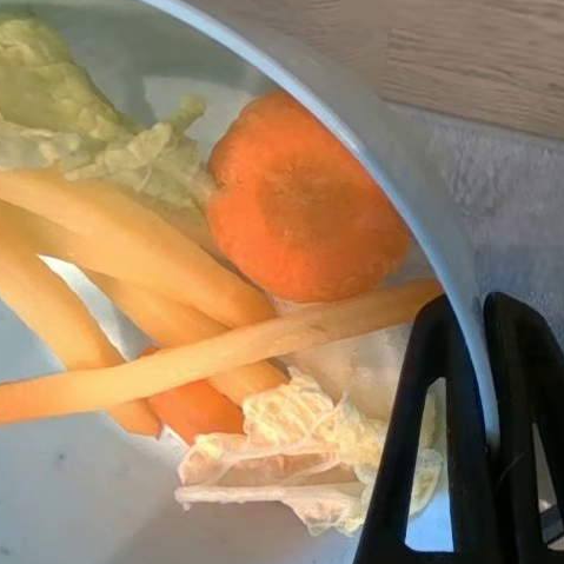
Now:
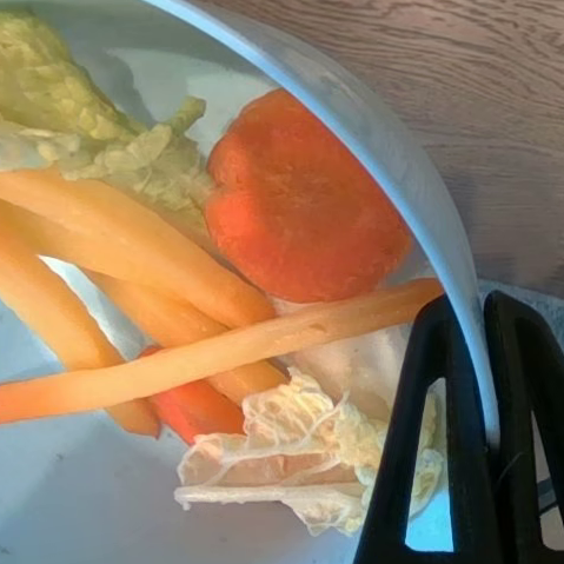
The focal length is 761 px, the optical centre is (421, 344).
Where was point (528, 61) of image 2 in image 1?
out of view
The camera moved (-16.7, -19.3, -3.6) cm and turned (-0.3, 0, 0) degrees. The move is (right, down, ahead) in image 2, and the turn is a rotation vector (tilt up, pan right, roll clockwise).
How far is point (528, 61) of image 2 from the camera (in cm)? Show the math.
In image 1: out of view, so can't triangulate
Depth by eye ≈ 69.9 cm
